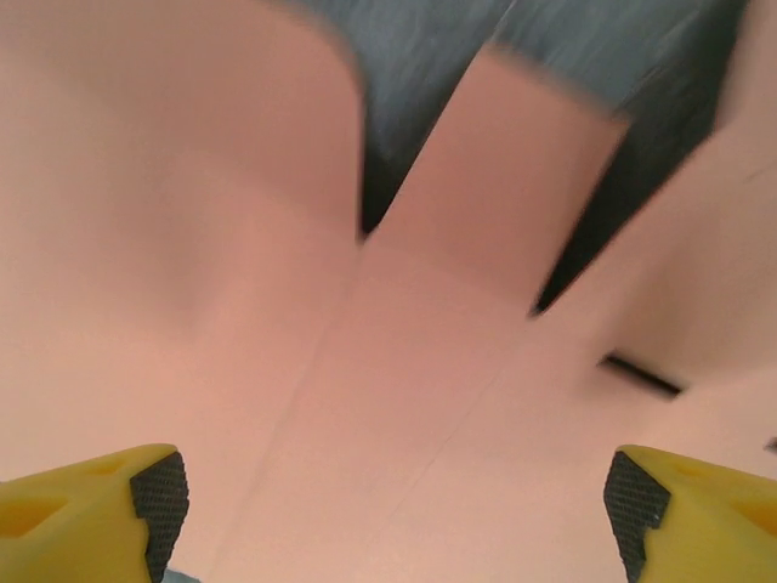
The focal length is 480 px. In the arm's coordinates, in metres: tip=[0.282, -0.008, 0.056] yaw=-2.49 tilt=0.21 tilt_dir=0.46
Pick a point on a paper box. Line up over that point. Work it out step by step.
Paper box: at (364, 366)
Where the gripper would land: (424, 357)
Offset right in the picture ≈ -0.017 m
Offset up in the picture ≈ -0.004 m
Picture right, in the arm's axes = (cos(yaw), sin(yaw)) = (cos(-2.49), sin(-2.49)) = (-0.795, -0.606)
Picture up, in the arm's axes = (-sin(yaw), cos(yaw)) = (0.606, -0.795)
Move = offset right × picture right + offset up × picture up = -0.017 × (-0.795, -0.606) + (-0.004) × (0.606, -0.795) = (0.011, 0.013) m
New position = tip + move = (0.282, -0.008) + (0.011, 0.013) = (0.293, 0.005) m
Distance to move = √(0.011² + 0.013²) = 0.017 m
Lined up to begin with (within 0.02 m)? 0.017 < 0.02, so yes
